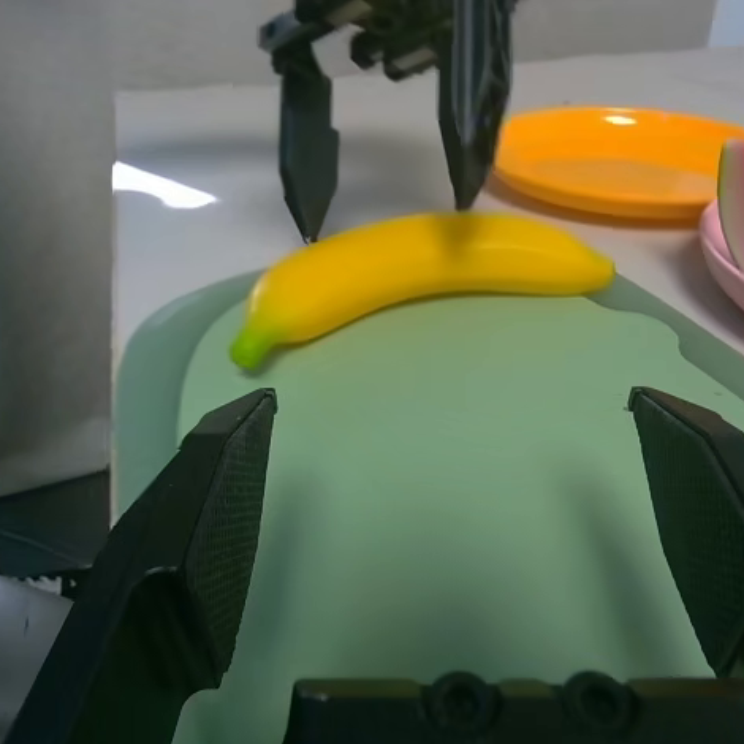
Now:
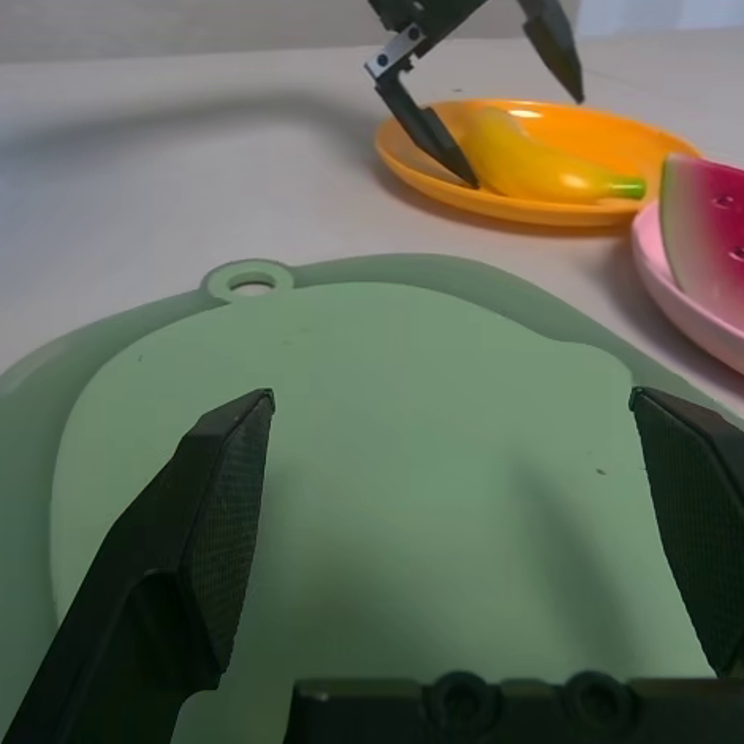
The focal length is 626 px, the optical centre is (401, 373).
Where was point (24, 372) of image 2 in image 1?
[171, 314]
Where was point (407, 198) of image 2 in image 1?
[500, 194]
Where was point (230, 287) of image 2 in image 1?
hidden
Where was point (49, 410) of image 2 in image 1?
[187, 340]
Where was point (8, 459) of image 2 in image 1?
[155, 370]
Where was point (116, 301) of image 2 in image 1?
[243, 268]
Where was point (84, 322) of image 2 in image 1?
[218, 282]
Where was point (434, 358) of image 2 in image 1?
[499, 318]
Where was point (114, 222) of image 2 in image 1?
[248, 210]
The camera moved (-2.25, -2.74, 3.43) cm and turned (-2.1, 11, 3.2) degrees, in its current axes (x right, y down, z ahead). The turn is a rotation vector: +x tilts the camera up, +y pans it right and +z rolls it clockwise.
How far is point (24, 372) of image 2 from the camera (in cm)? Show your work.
In image 1: (171, 314)
Lens distortion: small
Without the rotation = (171, 314) rotated by (2.1, -11, -3.2) degrees = (17, 302)
Shift in y = 302 - 372 = -70 px
Pixels from centre = 302 - 373 = -71 px
Depth = (focal length · move down - pixels from centre · move ahead) / shift = (626 · (-2.74) - (-71) · 3.43) / (-70) = (-1715.24 - (-243.53)) / (-70) = -1471.71 / (-70) = 21.0 cm
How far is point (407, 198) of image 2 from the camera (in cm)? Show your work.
In image 1: (500, 194)
Lens distortion: small
Without the rotation = (500, 194) rotated by (2.1, -11, -3.2) degrees = (369, 169)
Shift in x = 369 - 407 = -38 px
Pixels from centre = 369 - 401 = -32 px
Depth = (focal length · move right - pixels from centre · move ahead) / shift = (626 · (-2.25) - (-32) · 3.43) / (-38) = (-1408.5 - (-109.76)) / (-38) = -1298.74 / (-38) = 34.2 cm
